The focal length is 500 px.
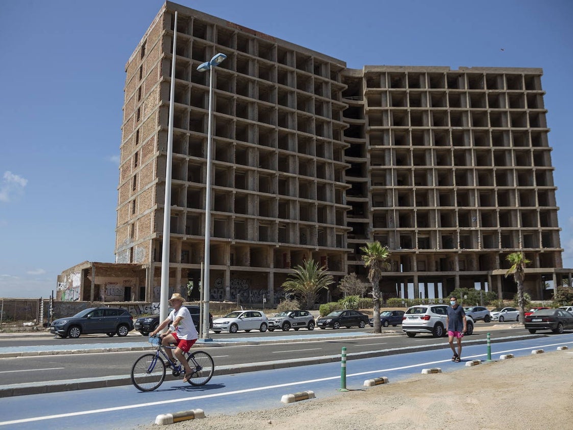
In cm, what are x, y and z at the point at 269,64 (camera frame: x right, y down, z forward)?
(-217, -1910, 6280)

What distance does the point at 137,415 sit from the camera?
7.32m

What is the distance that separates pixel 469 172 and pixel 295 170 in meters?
28.0

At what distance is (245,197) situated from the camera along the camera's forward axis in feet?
194

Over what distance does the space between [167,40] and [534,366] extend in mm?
51656

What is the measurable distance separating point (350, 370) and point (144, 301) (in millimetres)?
39798

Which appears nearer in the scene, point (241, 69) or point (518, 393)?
point (518, 393)

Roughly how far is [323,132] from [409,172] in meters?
15.1

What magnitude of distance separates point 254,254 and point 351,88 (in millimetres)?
33513

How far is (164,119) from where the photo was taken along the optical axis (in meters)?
52.3

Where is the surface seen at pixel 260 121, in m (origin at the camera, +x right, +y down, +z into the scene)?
(-3.30, -12.00, 63.34)

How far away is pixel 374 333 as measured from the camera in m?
27.8

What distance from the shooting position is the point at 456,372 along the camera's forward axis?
11635 millimetres

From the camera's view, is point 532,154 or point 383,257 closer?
point 383,257

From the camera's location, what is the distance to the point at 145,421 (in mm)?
6940

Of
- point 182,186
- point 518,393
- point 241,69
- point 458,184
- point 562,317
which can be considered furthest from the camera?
point 458,184

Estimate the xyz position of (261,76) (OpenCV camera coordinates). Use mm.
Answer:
(-3286, -18038, 64338)

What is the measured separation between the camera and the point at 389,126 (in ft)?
240

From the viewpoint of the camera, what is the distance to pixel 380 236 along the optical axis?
73.3m

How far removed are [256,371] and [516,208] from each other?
226 feet

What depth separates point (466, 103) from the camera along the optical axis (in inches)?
2921

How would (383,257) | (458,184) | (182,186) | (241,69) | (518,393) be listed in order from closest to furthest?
1. (518,393)
2. (383,257)
3. (182,186)
4. (241,69)
5. (458,184)

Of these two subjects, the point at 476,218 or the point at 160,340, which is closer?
the point at 160,340
